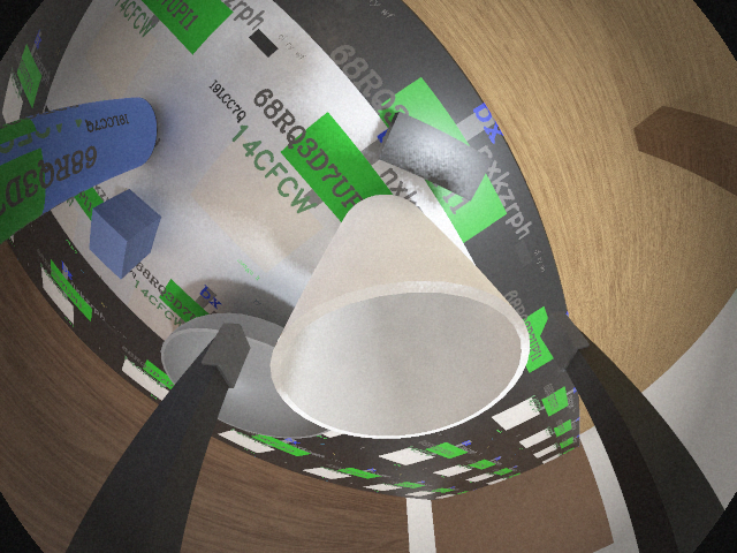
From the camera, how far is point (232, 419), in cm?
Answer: 23.3 centimetres
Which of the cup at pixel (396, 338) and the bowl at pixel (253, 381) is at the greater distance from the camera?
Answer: the bowl
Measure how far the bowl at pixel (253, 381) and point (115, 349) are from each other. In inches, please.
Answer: 10.1 inches
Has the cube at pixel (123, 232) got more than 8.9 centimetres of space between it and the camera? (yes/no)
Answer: yes
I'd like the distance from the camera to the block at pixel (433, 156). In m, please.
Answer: 0.122 metres
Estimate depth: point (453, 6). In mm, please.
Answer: 444 millimetres
